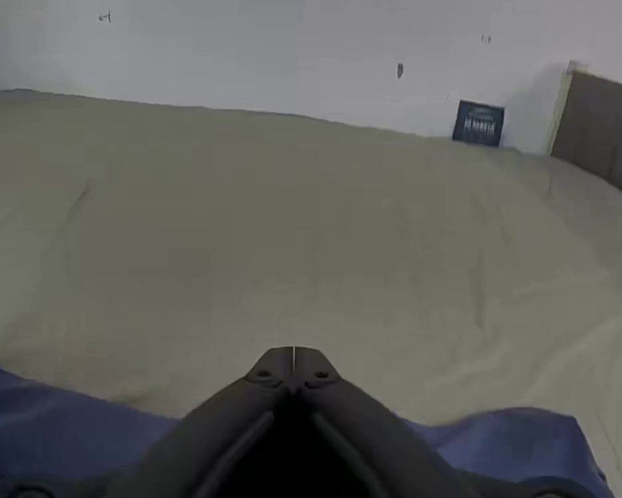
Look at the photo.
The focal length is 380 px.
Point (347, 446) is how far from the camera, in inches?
2.8in
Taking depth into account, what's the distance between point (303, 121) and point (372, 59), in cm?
30.2cm
